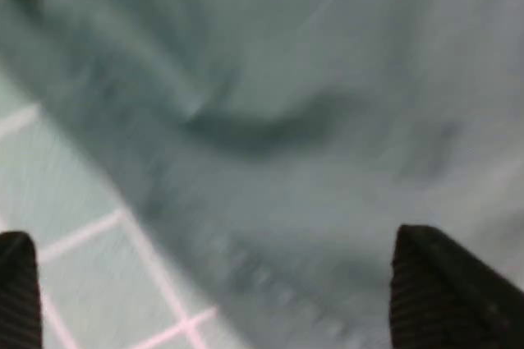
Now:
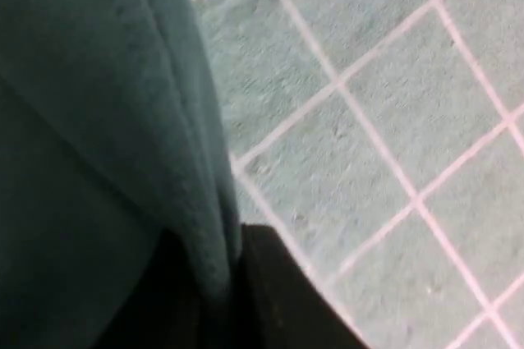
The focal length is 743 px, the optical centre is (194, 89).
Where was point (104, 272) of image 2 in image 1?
out of view
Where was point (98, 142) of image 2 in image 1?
out of view
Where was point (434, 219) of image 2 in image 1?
out of view
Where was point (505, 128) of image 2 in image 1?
out of view
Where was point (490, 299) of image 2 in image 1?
out of view
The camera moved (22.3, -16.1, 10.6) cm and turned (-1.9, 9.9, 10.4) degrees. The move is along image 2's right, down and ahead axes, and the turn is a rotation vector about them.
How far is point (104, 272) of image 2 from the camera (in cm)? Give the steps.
In image 1: out of view, so can't triangulate
Depth: about 18.4 cm
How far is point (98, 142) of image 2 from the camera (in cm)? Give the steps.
In image 1: out of view, so can't triangulate
Depth: about 16.9 cm
